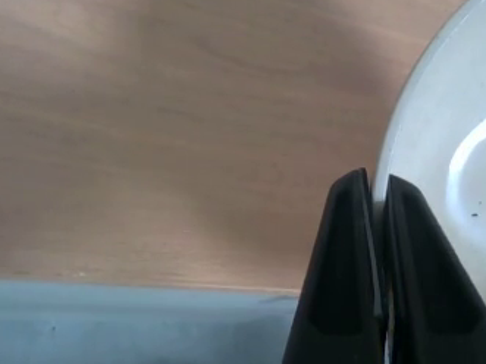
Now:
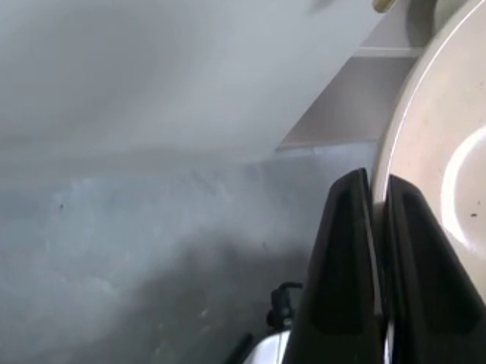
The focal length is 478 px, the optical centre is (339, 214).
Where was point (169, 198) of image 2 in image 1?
[145, 334]
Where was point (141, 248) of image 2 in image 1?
out of view
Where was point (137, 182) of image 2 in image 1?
[121, 316]
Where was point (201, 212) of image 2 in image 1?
[170, 349]
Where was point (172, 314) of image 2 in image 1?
out of view
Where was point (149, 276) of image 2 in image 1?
out of view
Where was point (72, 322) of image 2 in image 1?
out of view
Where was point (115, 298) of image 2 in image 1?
out of view
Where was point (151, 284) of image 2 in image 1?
out of view
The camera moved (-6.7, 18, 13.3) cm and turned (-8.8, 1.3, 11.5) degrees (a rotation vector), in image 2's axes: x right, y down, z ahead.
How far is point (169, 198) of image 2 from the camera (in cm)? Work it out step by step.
Match in image 1: (145, 334)
Lens distortion: small
Corrected for the turn = (145, 334) rotated by (8.8, -1.3, -11.5) degrees = (159, 296)
Disparity in y = 296 − 198 = 98 px
Pixels from centre = 296 − 214 = 82 px
Depth = (focal length × move down − pixels from centre × move ahead) / disparity = (478 × 18 − 82 × 13.3) / 98 = (8604 − 1090.6) / 98 = 7513.4 / 98 = 76.7 cm
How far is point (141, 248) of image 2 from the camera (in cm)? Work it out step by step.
Match in image 1: out of view, so can't triangulate
Estimated depth ≈ 73.2 cm
